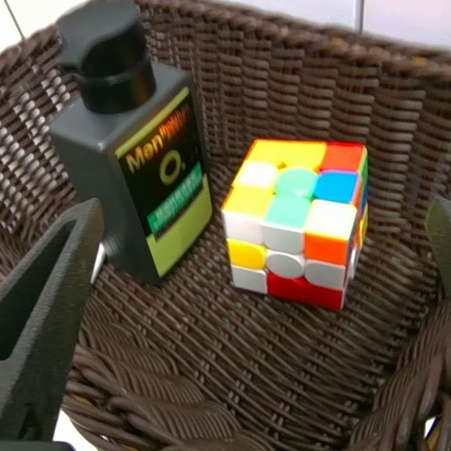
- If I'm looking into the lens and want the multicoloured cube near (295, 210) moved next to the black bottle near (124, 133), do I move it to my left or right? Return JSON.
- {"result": "right"}
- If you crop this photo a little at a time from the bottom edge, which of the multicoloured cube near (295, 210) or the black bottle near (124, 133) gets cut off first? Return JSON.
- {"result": "the multicoloured cube"}
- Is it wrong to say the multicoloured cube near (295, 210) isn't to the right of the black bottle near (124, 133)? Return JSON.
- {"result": "yes"}
